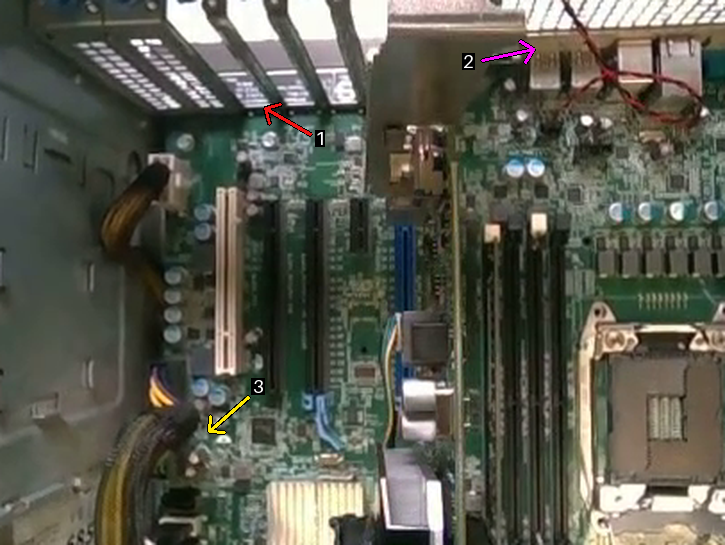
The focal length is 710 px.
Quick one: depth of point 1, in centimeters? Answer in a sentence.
Relative to the camera, point 1 sits at a depth of 33.2 cm.

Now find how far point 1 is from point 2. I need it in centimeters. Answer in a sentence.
From point 2 to point 1 it is 12.5 cm.

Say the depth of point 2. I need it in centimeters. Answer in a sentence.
The estimated depth of point 2 from the camera is 30.8 cm.

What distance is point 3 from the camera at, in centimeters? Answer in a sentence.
The camera sees point 3 at a depth of 33.1 cm.

